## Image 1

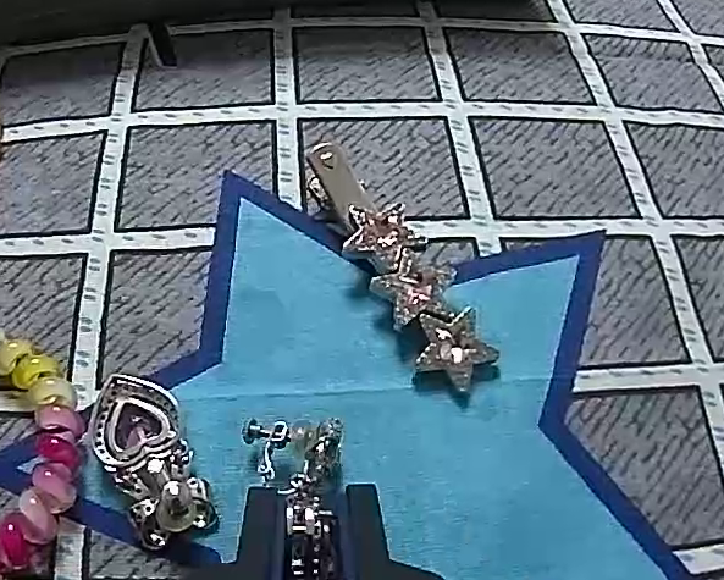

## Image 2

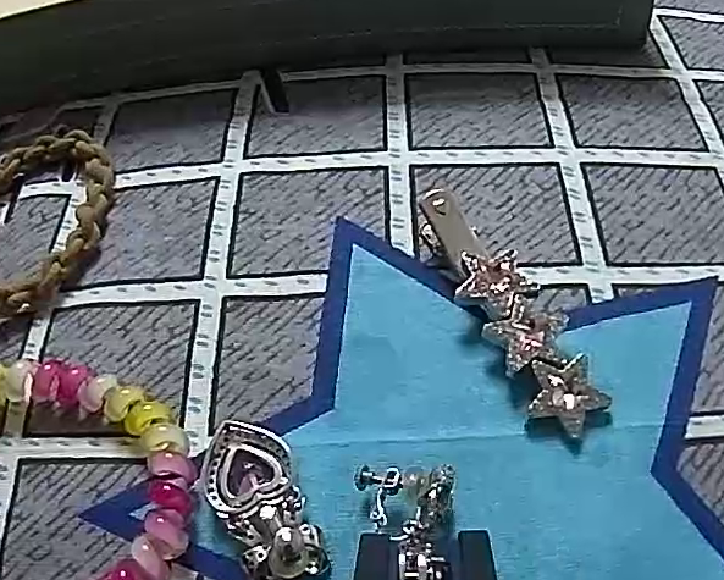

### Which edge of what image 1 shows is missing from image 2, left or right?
right

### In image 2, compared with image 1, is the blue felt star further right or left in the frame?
right

